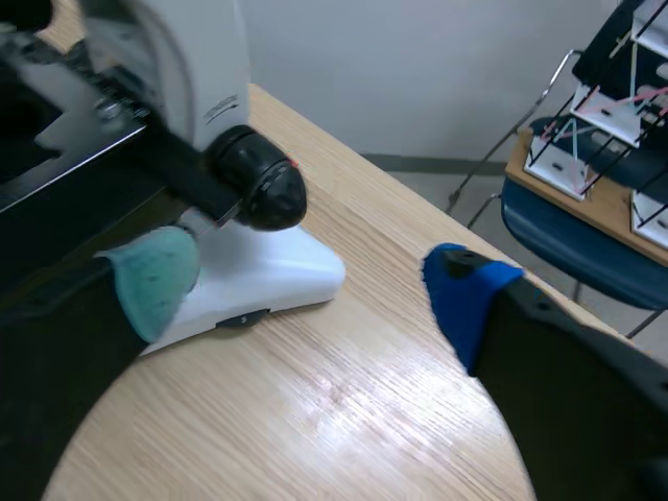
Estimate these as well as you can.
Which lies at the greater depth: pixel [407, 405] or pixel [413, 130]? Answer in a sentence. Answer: Pixel [413, 130] is the more distant one.
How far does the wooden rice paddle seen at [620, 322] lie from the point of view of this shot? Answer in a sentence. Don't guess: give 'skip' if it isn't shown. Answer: skip
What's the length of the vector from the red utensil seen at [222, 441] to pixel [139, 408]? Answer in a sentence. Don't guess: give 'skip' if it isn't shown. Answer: skip
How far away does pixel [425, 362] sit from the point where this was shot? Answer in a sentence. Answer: The depth is 37.1 cm.
